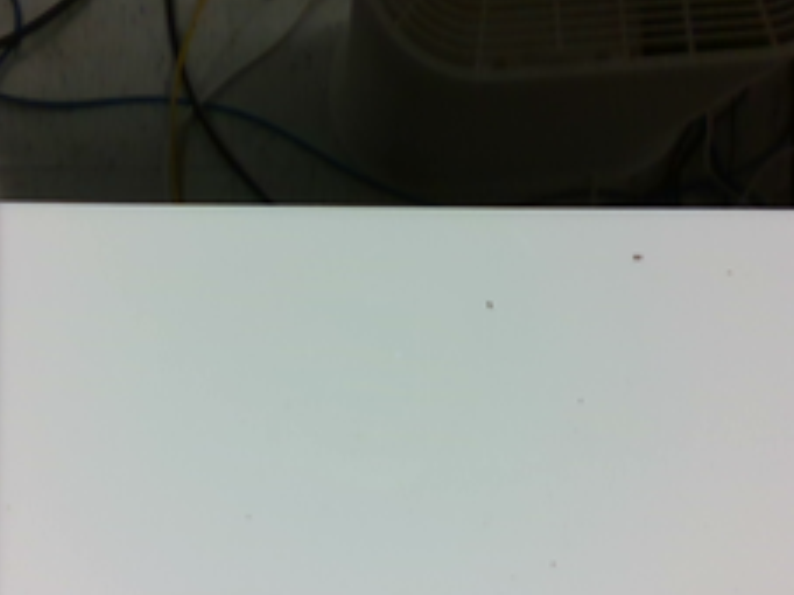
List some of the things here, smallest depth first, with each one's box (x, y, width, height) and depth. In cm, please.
black cable: [651, 116, 56, 90]; 133.1 cm
black cable: [710, 91, 49, 115]; 133.6 cm

